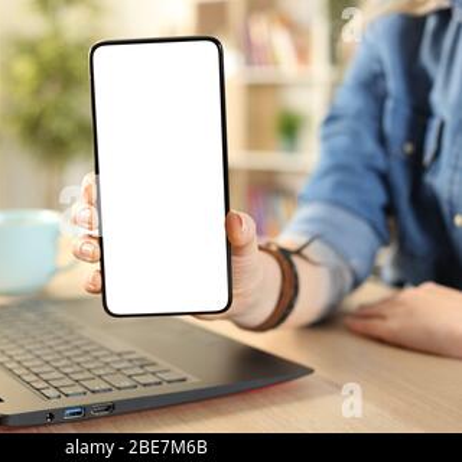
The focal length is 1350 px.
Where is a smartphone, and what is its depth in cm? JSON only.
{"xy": [162, 175], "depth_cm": 88.5}
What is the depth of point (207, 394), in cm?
97.5
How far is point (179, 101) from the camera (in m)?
0.88
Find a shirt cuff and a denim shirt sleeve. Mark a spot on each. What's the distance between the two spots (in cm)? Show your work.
Shirt cuff: pixel (338, 234), depth ≈ 124.3 cm
Denim shirt sleeve: pixel (351, 168), depth ≈ 130.4 cm
Gap across the image ≈ 6.8 cm
Depth gap = 130.4 - 124.3 = 6.1 cm
Distance = √(gap across the image² + depth gap²) = √(6.8² + 6.1²) = 9.1 cm
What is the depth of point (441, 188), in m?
1.31
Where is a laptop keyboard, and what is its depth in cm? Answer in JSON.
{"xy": [55, 352], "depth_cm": 104.2}
